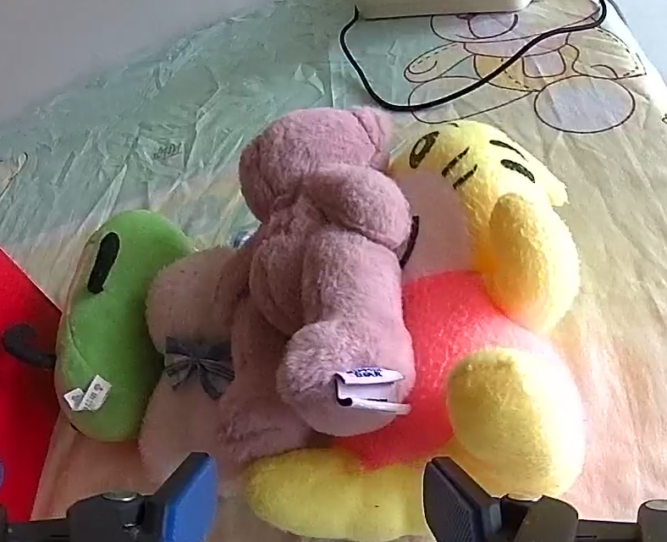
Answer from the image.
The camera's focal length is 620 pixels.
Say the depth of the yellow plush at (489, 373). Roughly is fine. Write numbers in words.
Seventeen centimetres.

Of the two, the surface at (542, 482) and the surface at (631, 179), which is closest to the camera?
The surface at (542, 482).

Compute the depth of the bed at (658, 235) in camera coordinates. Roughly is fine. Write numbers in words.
Twenty-nine centimetres.

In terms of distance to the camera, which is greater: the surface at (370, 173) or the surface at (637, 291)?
The surface at (637, 291).

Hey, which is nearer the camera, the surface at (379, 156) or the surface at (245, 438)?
The surface at (245, 438).

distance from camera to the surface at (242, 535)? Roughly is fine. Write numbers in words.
Twenty-six centimetres.

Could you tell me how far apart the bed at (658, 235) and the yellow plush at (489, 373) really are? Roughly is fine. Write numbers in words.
Eighteen centimetres.

